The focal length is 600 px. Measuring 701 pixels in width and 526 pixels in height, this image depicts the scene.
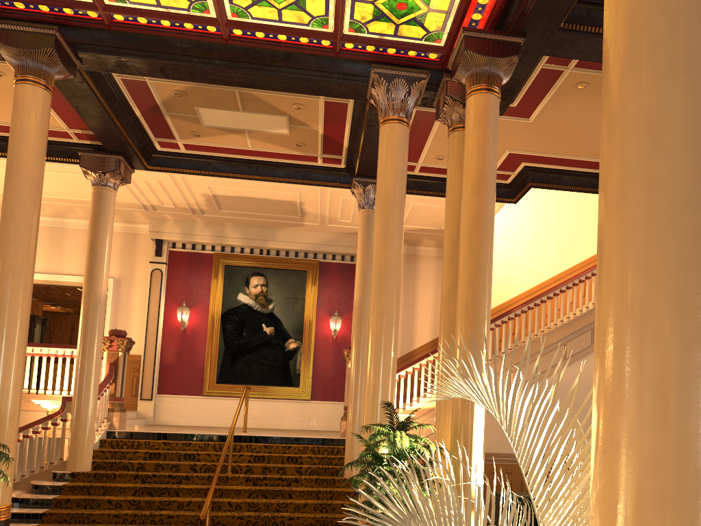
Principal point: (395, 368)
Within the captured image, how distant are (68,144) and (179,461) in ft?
18.0

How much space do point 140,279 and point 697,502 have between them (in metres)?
15.1

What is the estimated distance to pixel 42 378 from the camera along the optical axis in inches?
408

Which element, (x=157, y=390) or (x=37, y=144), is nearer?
(x=37, y=144)

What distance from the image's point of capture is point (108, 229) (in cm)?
944

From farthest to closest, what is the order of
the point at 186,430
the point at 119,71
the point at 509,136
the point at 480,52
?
the point at 186,430 > the point at 509,136 > the point at 119,71 > the point at 480,52

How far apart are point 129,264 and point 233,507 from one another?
27.3 feet

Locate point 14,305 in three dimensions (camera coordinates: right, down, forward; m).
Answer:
(-3.96, -0.66, 6.15)

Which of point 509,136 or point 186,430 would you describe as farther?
point 186,430

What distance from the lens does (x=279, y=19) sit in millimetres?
6401

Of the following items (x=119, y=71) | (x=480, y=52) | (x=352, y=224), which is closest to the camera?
(x=480, y=52)

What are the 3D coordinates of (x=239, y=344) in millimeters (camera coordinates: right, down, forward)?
(-3814, -583, 14325)

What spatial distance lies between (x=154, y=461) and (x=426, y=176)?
6.59 metres

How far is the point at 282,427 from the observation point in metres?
14.3

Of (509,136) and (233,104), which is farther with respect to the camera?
(509,136)

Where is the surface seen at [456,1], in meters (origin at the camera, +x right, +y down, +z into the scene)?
(0.54, -3.71, 6.02)

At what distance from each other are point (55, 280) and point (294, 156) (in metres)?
7.74

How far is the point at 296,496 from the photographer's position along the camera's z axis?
916 centimetres

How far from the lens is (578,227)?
16.0 metres

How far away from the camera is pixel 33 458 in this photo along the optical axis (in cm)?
910

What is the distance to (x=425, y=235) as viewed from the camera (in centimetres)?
1440

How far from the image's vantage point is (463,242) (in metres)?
6.08

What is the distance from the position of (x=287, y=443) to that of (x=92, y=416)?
3161 millimetres
